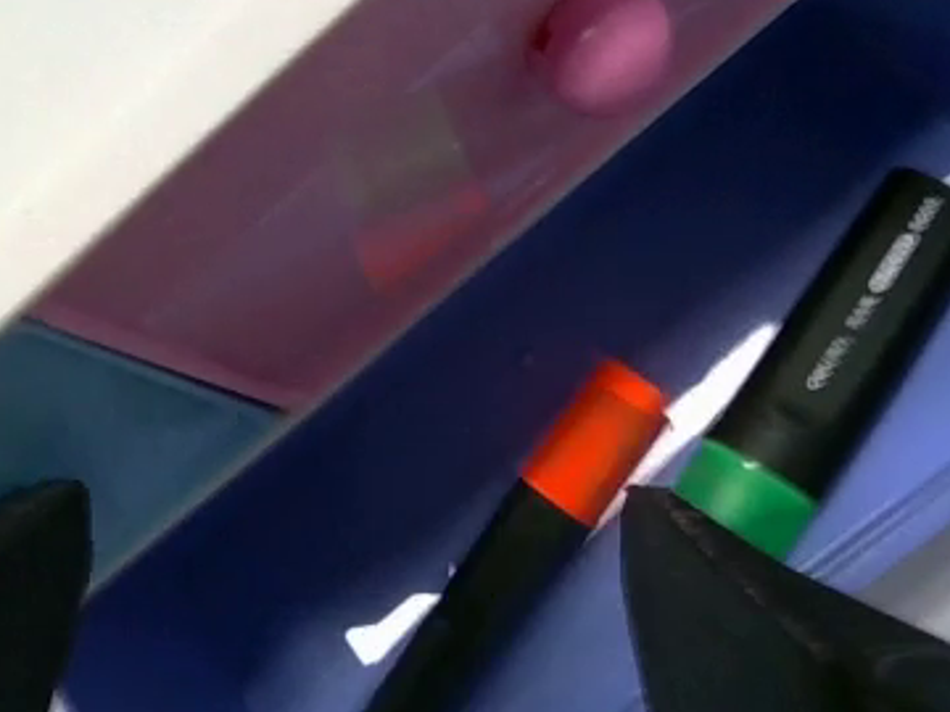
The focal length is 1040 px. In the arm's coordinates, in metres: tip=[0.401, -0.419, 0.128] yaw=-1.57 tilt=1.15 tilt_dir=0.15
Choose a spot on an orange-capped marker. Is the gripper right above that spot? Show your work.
Orange-capped marker: pixel (513, 570)
Spot straight below the gripper: (493, 559)
Offset right in the image ≈ 0.005 m
Offset up in the image ≈ -0.003 m
Image right, in the arm's axes = (cos(yaw), sin(yaw)) = (cos(-1.57), sin(-1.57)) = (0.001, -1.000)
Image up, in the arm's axes = (-sin(yaw), cos(yaw)) = (1.000, 0.001)
Move = offset right · image right + offset up · image up = 0.005 · (0.001, -1.000) + (-0.003) · (1.000, 0.001) = (-0.003, -0.005) m
Target = tip + move = (0.401, -0.419) + (-0.003, -0.005) = (0.398, -0.424) m
Length of the move = √((-0.003)² + (-0.005)²) = 0.006 m
Lined up (within 0.02 m)? 0.006 < 0.02, so yes
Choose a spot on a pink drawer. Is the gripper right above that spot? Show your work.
Pink drawer: pixel (434, 146)
Spot straight below the gripper: (493, 559)
Offset right in the image ≈ 0.016 m (as if seen from straight overhead; perspective puts the point's pixel left of the landing spot)
Offset up in the image ≈ 0.049 m
Image right, in the arm's axes = (cos(yaw), sin(yaw)) = (cos(-1.57), sin(-1.57)) = (0.001, -1.000)
Image up, in the arm's axes = (-sin(yaw), cos(yaw)) = (1.000, 0.001)
Move = offset right · image right + offset up · image up = 0.016 · (0.001, -1.000) + 0.049 · (1.000, 0.001) = (0.049, -0.016) m
Target = tip + move = (0.401, -0.419) + (0.049, -0.016) = (0.450, -0.435) m
Length of the move = √(0.049² + (-0.016)²) = 0.052 m
Lined up (within 0.02 m)? 0.052 ≥ 0.02, so no
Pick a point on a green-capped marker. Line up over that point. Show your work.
Green-capped marker: pixel (829, 370)
Spot straight below the gripper: (493, 559)
Offset right in the image ≈ 0.075 m
Offset up in the image ≈ 0.037 m
Image right, in the arm's axes = (cos(yaw), sin(yaw)) = (cos(-1.57), sin(-1.57)) = (0.001, -1.000)
Image up, in the arm's axes = (-sin(yaw), cos(yaw)) = (1.000, 0.001)
Move = offset right · image right + offset up · image up = 0.075 · (0.001, -1.000) + 0.037 · (1.000, 0.001) = (0.037, -0.075) m
Target = tip + move = (0.401, -0.419) + (0.037, -0.075) = (0.438, -0.494) m
Length of the move = √(0.037² + (-0.075)²) = 0.084 m
Lined up to begin with (within 0.02 m)? 0.084 ≥ 0.02, so no
